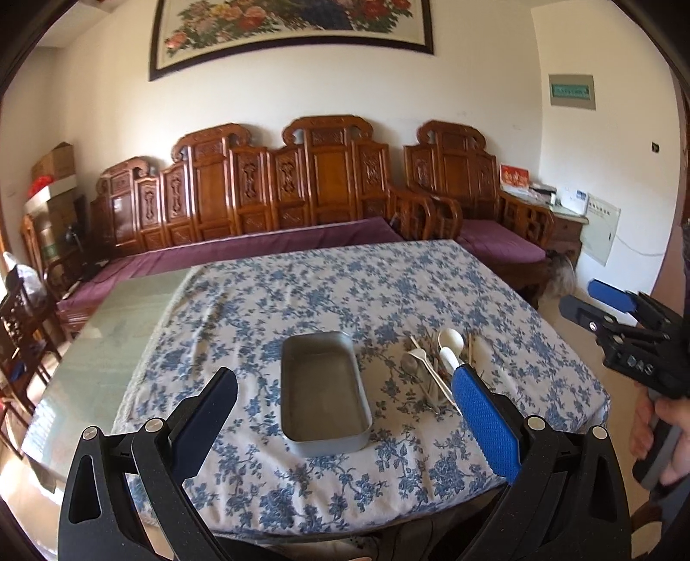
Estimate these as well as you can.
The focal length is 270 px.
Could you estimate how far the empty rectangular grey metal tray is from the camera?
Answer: About 16.9 inches.
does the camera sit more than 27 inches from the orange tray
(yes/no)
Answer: This image doesn't seem to have an orange tray in it.
